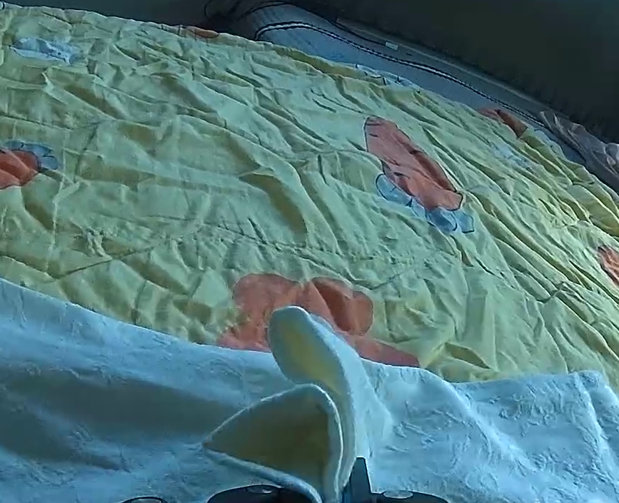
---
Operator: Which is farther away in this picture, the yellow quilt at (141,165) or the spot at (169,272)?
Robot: The yellow quilt at (141,165) is the farther one.
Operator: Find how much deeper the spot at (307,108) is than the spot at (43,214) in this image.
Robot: About 10.4 in.
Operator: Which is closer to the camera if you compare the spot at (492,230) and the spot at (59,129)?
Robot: It's the spot at (59,129).
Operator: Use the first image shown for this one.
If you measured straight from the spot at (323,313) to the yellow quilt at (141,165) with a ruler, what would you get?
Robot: That's roughly 5.8 in.
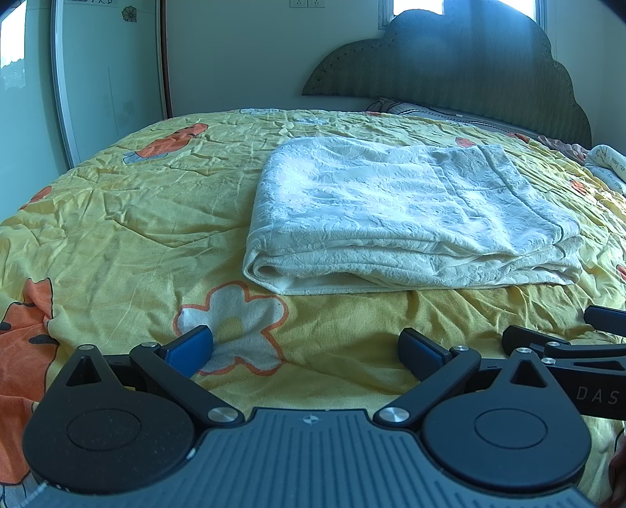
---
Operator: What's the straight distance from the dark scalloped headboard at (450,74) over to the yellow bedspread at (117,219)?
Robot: Somewhere around 63.4 in.
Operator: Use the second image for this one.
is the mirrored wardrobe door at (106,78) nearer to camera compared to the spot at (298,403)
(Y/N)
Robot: N.
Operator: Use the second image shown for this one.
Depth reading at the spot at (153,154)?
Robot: Approximately 15.6 in.
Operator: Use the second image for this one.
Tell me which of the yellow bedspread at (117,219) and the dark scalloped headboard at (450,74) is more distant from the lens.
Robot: The dark scalloped headboard is deeper.
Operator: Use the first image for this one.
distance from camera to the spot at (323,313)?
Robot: 10.4 in, roughly.
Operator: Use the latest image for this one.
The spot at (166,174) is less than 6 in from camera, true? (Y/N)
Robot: N.
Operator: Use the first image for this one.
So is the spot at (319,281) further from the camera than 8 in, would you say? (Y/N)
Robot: Y.
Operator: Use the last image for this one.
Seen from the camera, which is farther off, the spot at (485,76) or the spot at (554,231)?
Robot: Probably the spot at (485,76).
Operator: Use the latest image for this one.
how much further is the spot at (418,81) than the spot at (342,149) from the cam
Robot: Roughly 36.0 in.
